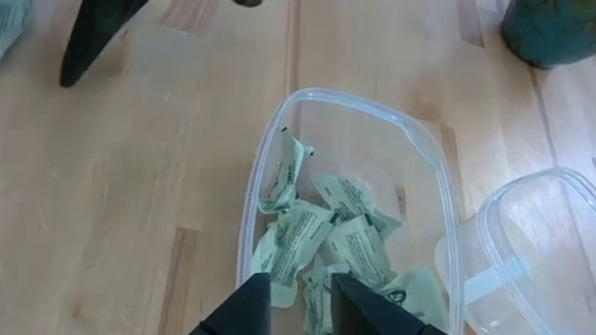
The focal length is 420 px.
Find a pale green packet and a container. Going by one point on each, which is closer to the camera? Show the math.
Pale green packet: pixel (344, 195), depth ≈ 22.6 cm
Container: pixel (558, 291), depth ≈ 26.0 cm
Depths: 22.6 < 26.0
Answer: pale green packet
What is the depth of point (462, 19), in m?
0.35
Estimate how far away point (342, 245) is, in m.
0.21
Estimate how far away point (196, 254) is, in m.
0.20
